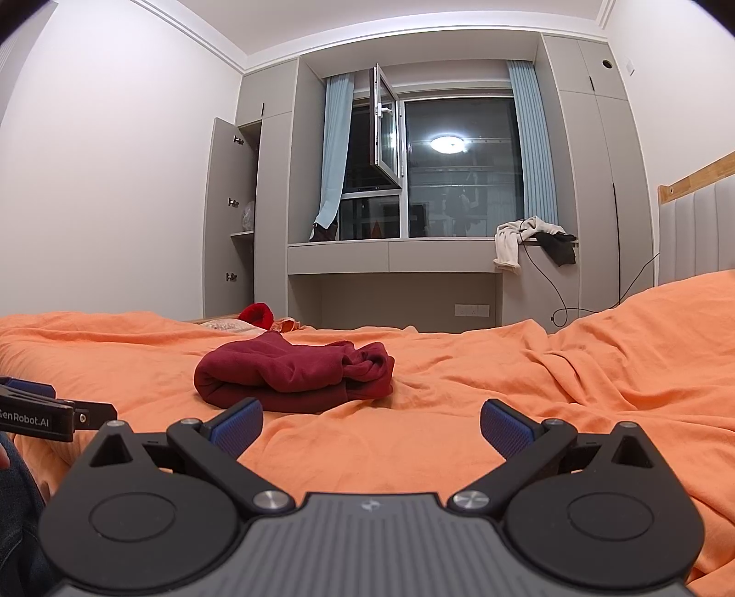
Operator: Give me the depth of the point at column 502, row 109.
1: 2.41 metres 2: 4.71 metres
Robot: 1: 2.41 metres
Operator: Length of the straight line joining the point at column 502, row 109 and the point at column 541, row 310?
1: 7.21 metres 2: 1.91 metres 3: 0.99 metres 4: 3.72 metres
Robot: 2: 1.91 metres
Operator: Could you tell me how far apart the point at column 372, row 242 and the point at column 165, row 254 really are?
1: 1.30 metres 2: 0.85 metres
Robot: 1: 1.30 metres
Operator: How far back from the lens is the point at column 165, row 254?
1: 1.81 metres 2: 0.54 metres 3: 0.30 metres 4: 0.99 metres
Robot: 1: 1.81 metres
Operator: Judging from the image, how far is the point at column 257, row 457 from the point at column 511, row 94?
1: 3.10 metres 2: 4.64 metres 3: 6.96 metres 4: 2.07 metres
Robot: 1: 3.10 metres
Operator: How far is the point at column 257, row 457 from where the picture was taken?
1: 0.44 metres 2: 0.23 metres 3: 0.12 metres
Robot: 2: 0.23 metres
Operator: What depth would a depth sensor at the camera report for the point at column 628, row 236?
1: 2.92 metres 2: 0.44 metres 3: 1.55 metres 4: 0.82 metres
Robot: 3: 1.55 metres
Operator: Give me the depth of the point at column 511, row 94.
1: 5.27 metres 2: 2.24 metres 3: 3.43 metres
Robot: 2: 2.24 metres
